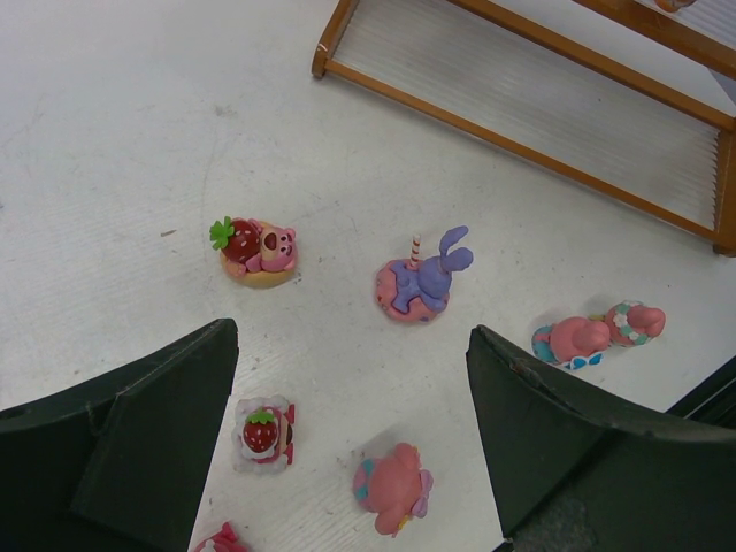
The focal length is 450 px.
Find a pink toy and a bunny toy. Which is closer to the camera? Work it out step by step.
Pink toy: at (392, 485), depth ≈ 30.0 cm
Bunny toy: at (412, 288), depth ≈ 37.1 cm
Compare the depths: 30.0 < 37.1
Closer to the camera: pink toy
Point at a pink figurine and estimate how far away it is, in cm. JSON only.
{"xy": [576, 342], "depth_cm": 36.3}
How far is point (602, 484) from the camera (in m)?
0.07
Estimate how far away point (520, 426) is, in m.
0.10
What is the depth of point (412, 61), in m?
0.48
